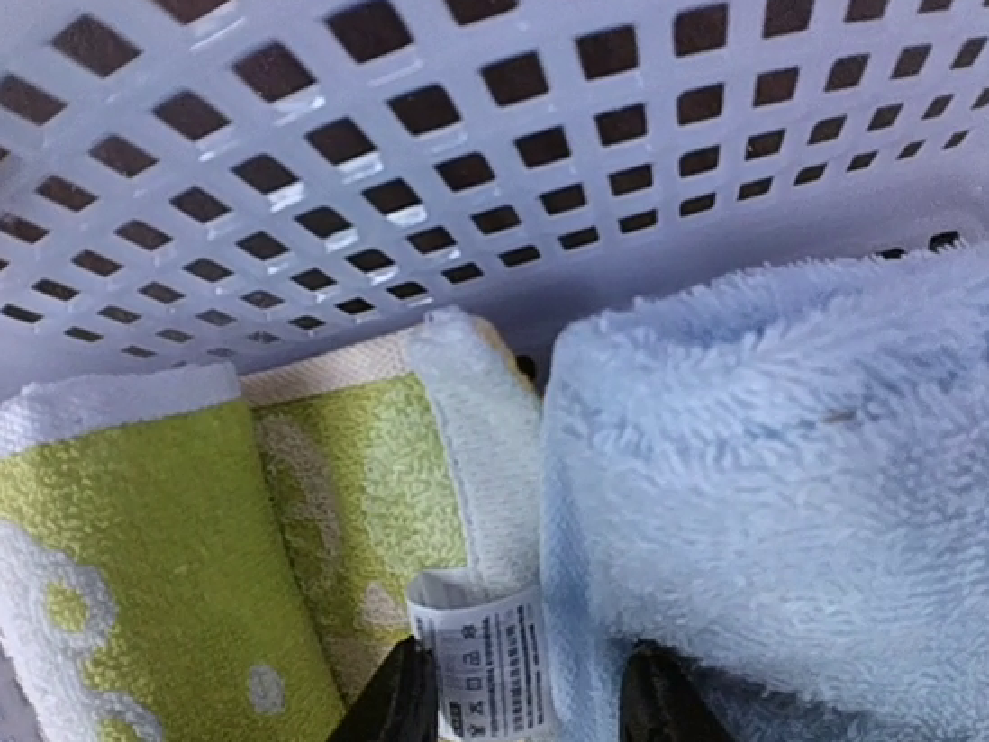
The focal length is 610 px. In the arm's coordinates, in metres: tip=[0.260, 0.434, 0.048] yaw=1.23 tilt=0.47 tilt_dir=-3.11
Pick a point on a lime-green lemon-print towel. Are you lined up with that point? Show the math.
Lime-green lemon-print towel: pixel (402, 438)
Where the gripper would land: (527, 667)
Gap right in the image: about -0.020 m
Gap up in the image: about 0.039 m
Image right, in the arm's axes = (cos(yaw), sin(yaw)) = (cos(1.23), sin(1.23)) = (0.334, 0.942)
Image up, in the arm's axes = (-sin(yaw), cos(yaw)) = (-0.942, 0.334)
Move = gap right * image right + gap up * image up = -0.020 * (0.334, 0.942) + 0.039 * (-0.942, 0.334) = (-0.043, -0.006) m
Goal = tip + move = (0.260, 0.434) + (-0.043, -0.006) = (0.217, 0.428) m
Distance to move = sqrt((-0.043)^2 + (-0.006)^2) = 0.043 m
Lined up (within 0.02 m)? 0.043 >= 0.02, so no
